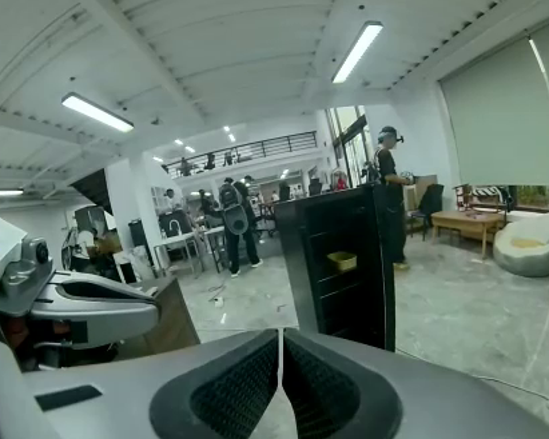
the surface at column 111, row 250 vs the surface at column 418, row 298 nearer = The surface at column 418, row 298.
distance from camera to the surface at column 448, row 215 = 2.30 m.
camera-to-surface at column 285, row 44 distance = 2.05 m.
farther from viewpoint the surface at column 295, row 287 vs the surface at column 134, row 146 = The surface at column 134, row 146.
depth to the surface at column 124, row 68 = 1.69 m.
